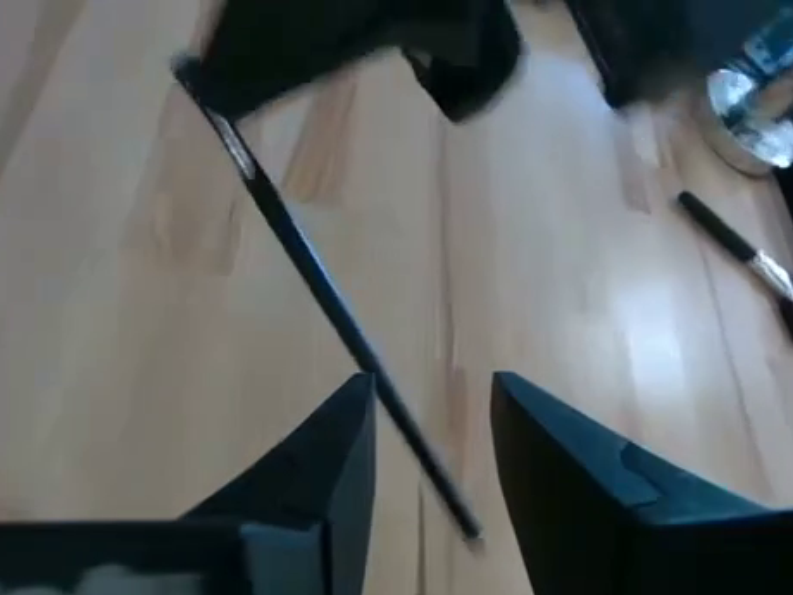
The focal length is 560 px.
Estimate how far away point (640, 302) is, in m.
0.34
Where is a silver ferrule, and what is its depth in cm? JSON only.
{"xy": [766, 268], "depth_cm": 40.5}
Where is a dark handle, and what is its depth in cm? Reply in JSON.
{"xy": [709, 221], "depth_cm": 40.3}
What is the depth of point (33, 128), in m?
0.21
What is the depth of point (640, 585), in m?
0.06
